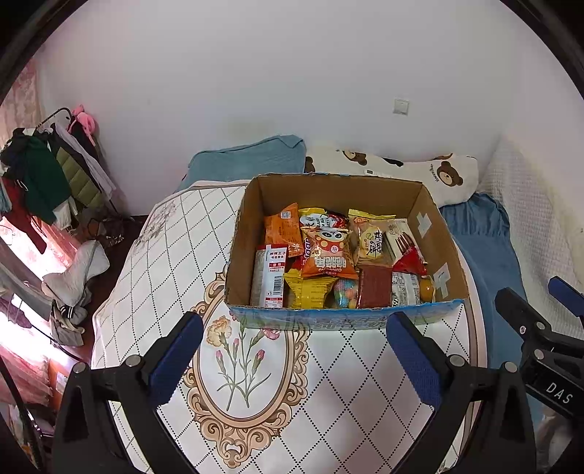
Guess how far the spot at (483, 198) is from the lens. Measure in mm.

970 mm or so.

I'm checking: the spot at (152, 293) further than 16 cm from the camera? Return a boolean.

true

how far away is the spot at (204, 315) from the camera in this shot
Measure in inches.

The camera is 14.3 in from the spot at (204, 315).

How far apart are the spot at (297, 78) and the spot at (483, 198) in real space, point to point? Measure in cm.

Approximately 126.1 cm.

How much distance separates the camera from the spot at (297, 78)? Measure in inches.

Maybe 35.6 in.

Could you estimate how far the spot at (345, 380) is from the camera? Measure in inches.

Somewhere near 11.4 in.

